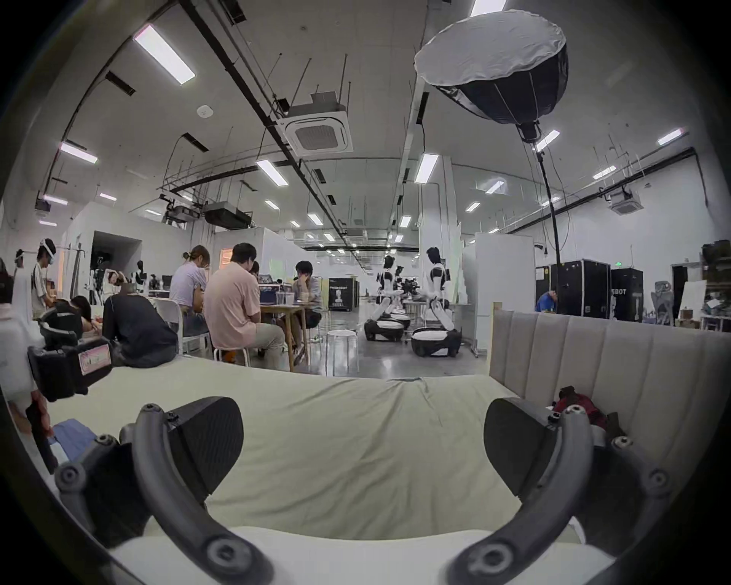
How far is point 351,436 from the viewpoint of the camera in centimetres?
53.8

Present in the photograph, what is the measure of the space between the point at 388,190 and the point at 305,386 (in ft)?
24.486

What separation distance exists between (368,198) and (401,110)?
4051 millimetres

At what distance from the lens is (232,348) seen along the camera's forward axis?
1.392m

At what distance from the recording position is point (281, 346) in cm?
182.9

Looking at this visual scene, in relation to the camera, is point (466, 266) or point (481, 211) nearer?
point (466, 266)

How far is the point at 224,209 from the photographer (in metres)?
5.359

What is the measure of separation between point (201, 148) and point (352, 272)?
6.678m

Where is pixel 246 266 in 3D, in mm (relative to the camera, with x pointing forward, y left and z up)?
(1569, 954, 216)

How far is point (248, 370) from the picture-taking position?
0.978 metres

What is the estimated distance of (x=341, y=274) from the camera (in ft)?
25.939

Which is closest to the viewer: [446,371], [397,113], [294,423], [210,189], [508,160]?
[294,423]

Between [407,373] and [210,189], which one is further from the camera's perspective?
[210,189]

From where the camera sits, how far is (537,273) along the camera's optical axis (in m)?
3.682

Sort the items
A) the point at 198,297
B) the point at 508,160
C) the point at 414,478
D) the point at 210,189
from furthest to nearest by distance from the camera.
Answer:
the point at 210,189, the point at 508,160, the point at 198,297, the point at 414,478

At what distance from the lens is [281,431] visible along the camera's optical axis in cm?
52.9

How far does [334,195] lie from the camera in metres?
7.581

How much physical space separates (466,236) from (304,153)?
567.8 centimetres

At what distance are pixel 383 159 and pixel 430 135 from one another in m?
1.665

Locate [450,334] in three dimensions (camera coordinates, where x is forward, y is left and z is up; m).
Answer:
(2.780, -1.159, -0.564)

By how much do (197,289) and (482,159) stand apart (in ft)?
24.315

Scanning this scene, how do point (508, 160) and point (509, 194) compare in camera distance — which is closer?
point (508, 160)

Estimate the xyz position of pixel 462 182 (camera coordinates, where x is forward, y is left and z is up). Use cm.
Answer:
(601.4, -315.9, 359.6)
